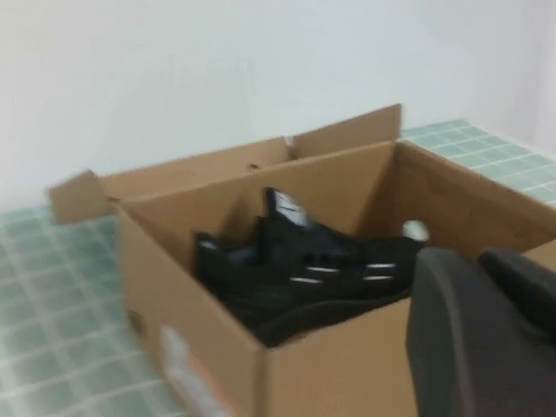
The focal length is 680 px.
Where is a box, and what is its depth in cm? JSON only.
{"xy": [87, 196], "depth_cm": 62.0}
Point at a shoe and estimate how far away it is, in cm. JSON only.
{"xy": [294, 283], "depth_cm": 55.6}
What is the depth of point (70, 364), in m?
0.57
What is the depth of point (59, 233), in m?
0.76
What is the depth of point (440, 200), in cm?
65.3
